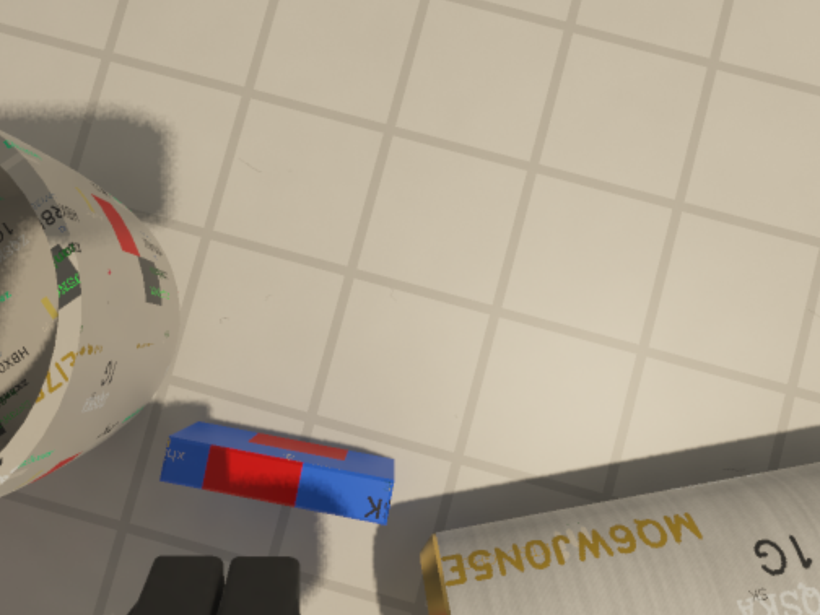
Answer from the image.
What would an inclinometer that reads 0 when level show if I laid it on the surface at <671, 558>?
approximately 41°
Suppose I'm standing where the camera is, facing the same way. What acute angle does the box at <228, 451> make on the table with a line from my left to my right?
approximately 11°
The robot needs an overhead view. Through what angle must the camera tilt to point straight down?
approximately 2°
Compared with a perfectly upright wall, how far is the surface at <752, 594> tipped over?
approximately 71°
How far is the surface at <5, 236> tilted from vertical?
approximately 90°
